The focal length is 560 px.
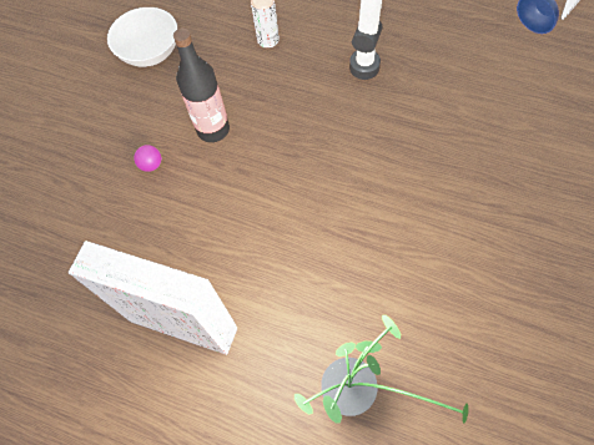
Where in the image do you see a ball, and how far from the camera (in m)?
(147, 158), 1.183 m

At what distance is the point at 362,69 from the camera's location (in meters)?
1.269

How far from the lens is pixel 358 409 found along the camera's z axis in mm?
927

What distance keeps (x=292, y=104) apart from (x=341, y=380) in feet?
2.090

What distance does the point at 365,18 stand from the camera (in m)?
1.140

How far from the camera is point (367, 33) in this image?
1175mm

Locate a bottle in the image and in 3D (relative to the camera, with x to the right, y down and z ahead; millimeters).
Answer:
(200, 91), at (-188, -255, 1086)

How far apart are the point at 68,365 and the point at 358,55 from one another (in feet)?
2.879

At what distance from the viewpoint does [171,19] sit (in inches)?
52.46

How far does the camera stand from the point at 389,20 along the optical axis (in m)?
1.370

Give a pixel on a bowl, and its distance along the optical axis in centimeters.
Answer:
(538,13), 102.3 centimeters

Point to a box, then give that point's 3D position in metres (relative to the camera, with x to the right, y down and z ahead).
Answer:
[156,296], at (-0.200, 0.105, 0.809)

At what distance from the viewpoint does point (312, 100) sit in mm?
1284

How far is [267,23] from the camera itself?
4.184 feet

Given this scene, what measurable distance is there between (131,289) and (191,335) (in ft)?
0.683

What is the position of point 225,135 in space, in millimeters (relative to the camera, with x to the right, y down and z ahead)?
(-160, -195, 1251)

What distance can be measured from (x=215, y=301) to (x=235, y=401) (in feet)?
0.799

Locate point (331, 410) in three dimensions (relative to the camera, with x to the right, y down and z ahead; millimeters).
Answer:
(40, 219, 667)
